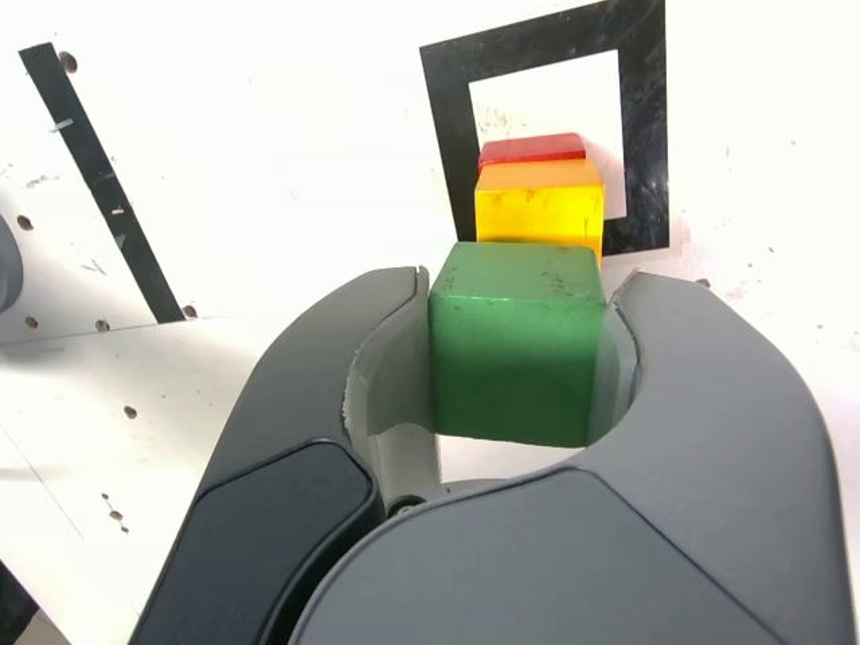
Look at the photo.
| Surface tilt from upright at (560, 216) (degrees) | 77 |
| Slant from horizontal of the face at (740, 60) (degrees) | 0 |
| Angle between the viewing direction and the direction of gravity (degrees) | 30 |
